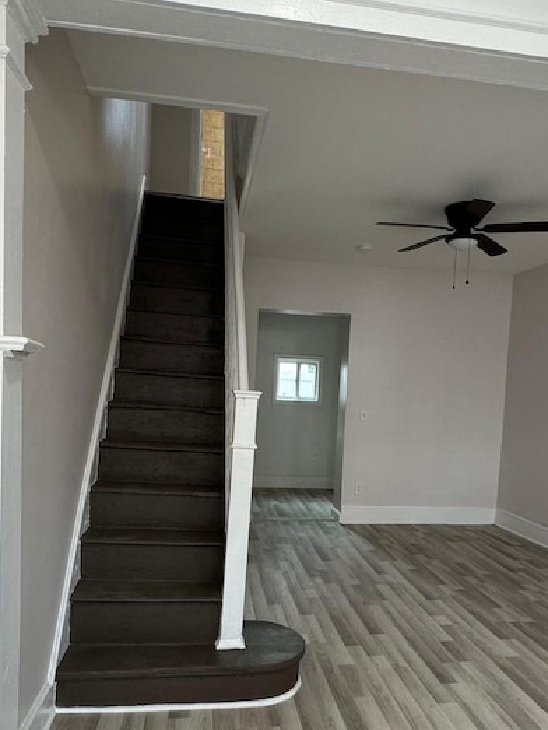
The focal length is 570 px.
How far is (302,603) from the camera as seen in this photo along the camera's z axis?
3617 mm

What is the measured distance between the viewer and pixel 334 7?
1.59 meters

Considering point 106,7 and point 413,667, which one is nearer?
point 106,7

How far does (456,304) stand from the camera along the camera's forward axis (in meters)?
6.20

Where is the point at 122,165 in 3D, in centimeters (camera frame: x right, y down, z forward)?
(-103, -135, 410)

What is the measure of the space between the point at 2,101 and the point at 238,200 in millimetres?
3044

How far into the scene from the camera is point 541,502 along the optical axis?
17.6ft

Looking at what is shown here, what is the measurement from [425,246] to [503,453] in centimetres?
251

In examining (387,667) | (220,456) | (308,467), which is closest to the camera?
(387,667)

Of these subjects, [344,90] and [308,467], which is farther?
[308,467]

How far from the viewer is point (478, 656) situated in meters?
2.94

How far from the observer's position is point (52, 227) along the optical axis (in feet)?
7.37

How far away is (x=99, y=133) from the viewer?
10.6 ft

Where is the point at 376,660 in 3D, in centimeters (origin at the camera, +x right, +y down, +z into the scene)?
(54, 156, 286)

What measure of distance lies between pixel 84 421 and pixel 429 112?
233 cm

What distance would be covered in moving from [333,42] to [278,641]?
2.46 meters

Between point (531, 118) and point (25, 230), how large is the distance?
2343mm

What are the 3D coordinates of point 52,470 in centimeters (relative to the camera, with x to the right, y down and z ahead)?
(-92, 44, 237)

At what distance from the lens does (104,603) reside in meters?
2.62

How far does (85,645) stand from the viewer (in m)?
2.59

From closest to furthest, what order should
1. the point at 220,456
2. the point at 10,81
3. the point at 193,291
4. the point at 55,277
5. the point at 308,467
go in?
1. the point at 10,81
2. the point at 55,277
3. the point at 220,456
4. the point at 193,291
5. the point at 308,467

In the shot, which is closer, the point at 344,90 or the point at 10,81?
the point at 10,81

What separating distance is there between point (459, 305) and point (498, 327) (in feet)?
1.69
